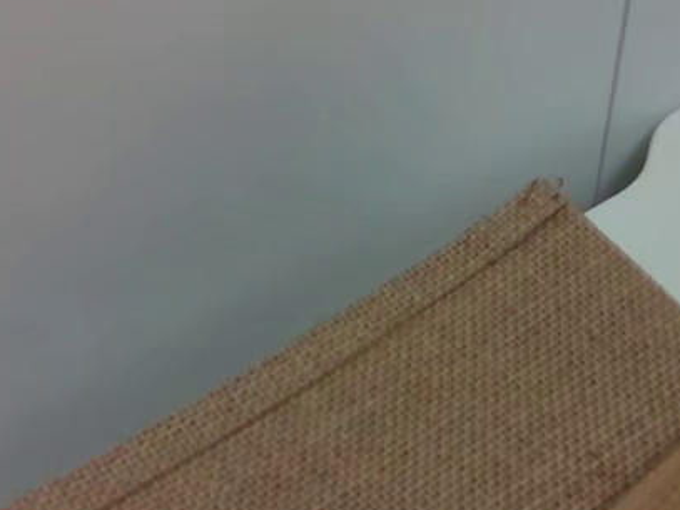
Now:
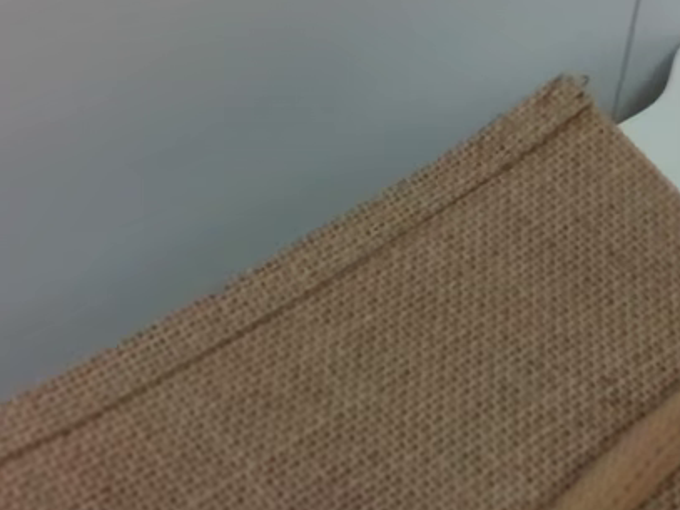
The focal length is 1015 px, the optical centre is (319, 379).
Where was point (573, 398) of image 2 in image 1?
[562, 472]
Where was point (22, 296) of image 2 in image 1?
[51, 393]
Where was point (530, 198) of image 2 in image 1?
[515, 290]
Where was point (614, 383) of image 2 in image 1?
[599, 457]
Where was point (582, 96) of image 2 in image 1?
[558, 197]
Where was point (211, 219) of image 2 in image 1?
[223, 318]
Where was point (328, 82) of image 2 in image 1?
[327, 191]
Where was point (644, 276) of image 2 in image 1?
[623, 358]
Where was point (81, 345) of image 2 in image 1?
[104, 437]
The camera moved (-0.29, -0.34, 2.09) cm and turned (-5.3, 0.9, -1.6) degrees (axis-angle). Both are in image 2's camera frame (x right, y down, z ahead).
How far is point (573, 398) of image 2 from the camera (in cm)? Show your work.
In image 1: (562, 472)
Lens distortion: small
Corrected for the turn = (562, 472) rotated by (5.3, -0.9, 1.6) degrees = (543, 384)
Parallax in x = 543 - 573 = -30 px
Pixels from centre = 543 - 319 = 224 px
Depth = (focal length * move right - pixels from centre * move ahead) / parallax = (1015 * (-0.29) - 224 * 2.09) / (-30) = (-294.35 - 468.16) / (-30) = -762.51 / (-30) = 25.4 cm
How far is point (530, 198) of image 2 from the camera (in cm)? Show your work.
In image 1: (515, 290)
Lens distortion: small
Corrected for the turn = (515, 290) rotated by (5.3, -0.9, 1.6) degrees = (505, 200)
Parallax in x = 505 - 530 = -25 px
Pixels from centre = 505 - 319 = 186 px
Depth = (focal length * move right - pixels from centre * move ahead) / parallax = (1015 * (-0.29) - 186 * 2.09) / (-25) = (-294.35 - 388.74) / (-25) = -683.09 / (-25) = 27.3 cm
